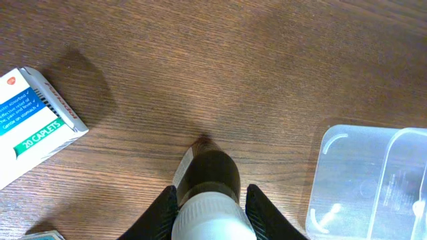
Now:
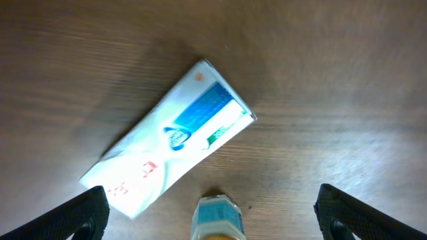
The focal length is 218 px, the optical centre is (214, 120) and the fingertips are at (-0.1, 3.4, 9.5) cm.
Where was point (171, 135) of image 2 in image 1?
out of view
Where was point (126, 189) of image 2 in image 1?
out of view
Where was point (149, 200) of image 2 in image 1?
out of view
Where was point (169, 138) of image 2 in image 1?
out of view
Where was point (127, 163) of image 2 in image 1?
out of view
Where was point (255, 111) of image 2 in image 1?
[96, 132]
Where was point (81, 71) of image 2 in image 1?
out of view
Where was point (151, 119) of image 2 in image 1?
out of view
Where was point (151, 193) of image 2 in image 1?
out of view
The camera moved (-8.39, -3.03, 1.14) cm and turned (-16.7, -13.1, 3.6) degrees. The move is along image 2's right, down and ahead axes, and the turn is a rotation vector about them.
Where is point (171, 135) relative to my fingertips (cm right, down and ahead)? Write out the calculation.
Match in image 1: out of view, so can't triangulate
Depth ≈ 14.2 cm
Right of the camera = (x − centre x) × depth / focal length = (171 − 214) × 14.2 / 218 = -2.8 cm
Down from the camera = (y − centre y) × depth / focal length = (135 − 120) × 14.2 / 218 = 1.0 cm
From the fingertips = (right, down, depth) − fingertips = (-2.8, 1.0, 14.2) − (-0.1, 3.4, 9.5) = (-2.7, -2.4, 4.7) cm
Is that point where the fingertips would close? no
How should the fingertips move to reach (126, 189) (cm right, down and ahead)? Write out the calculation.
Match in image 1: out of view, so can't triangulate
Depth ≈ 16.0 cm
Right of the camera = (x − centre x) × depth / focal length = (126 − 214) × 16.0 / 218 = -6.5 cm
Down from the camera = (y − centre y) × depth / focal length = (189 − 120) × 16.0 / 218 = 5.1 cm
From the fingertips = (right, down, depth) − fingertips = (-6.5, 5.1, 16.0) − (-0.1, 3.4, 9.5) = (-6.4, 1.7, 6.5) cm
Is that point where the fingertips would close? no
